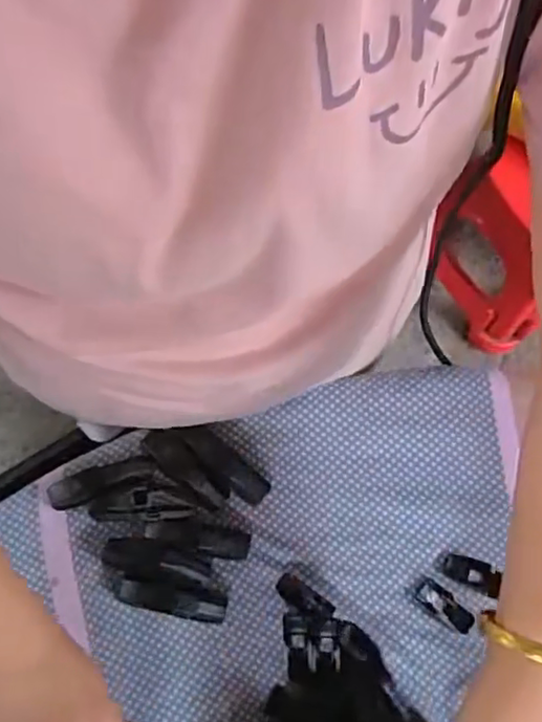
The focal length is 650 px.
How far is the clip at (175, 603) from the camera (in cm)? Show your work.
Edge pixels: (110, 588), (227, 607)
Actual span ≈ 7.9 cm
Span in pixels = sqrt((227 - 110)^2 + (607 - 588)^2) = 119 px
Distance from the camera = focal length * actual span / span in pixels = 650 * 7.9 / 119 = 43.2 cm
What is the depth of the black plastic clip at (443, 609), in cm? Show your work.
Edge pixels: (414, 584), (472, 628)
Actual span ≈ 4.8 cm
Span in pixels = sqrt((472 - 414)^2 + (628 - 584)^2) = 73 px
Distance from the camera = focal length * actual span / span in pixels = 650 * 4.8 / 73 = 42.7 cm
